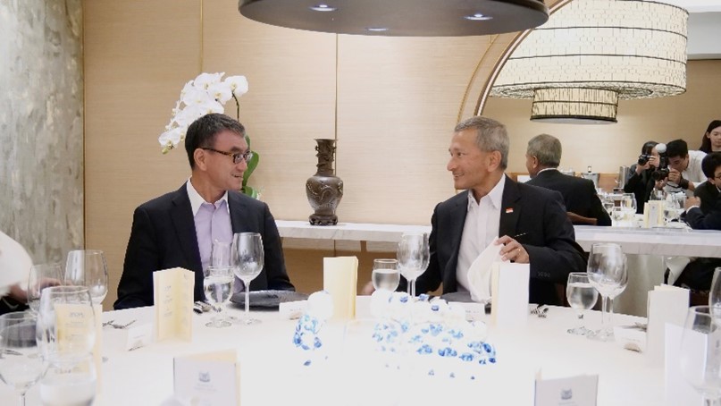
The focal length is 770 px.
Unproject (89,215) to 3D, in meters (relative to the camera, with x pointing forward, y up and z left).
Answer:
(4.83, -0.08, 1.70)

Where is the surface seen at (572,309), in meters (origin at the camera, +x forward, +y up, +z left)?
(2.47, -0.34, -0.68)

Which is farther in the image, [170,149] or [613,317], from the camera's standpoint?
[170,149]

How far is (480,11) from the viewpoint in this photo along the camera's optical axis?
1937mm

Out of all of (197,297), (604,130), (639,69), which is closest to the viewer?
(197,297)

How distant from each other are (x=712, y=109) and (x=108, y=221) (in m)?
4.62

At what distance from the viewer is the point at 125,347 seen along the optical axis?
6.23ft

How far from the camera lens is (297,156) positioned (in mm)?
4508

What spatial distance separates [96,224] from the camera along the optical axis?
15.8ft

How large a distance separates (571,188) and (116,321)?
3377 mm

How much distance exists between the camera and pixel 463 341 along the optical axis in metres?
1.71

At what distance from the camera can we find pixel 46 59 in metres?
4.46

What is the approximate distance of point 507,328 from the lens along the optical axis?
2.18 meters

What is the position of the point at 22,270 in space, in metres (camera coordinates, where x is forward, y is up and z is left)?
(2.10, -0.18, 0.92)

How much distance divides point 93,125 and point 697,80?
4566 millimetres

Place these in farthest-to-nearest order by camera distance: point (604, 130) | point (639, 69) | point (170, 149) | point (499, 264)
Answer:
point (604, 130) > point (170, 149) > point (639, 69) > point (499, 264)

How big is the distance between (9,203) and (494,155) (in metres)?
2.69

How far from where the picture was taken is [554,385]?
4.11ft

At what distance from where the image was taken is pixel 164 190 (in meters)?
4.67

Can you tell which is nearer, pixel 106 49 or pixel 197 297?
pixel 197 297

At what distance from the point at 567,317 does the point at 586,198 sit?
264 cm

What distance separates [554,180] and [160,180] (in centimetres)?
245

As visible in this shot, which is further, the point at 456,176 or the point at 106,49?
the point at 106,49
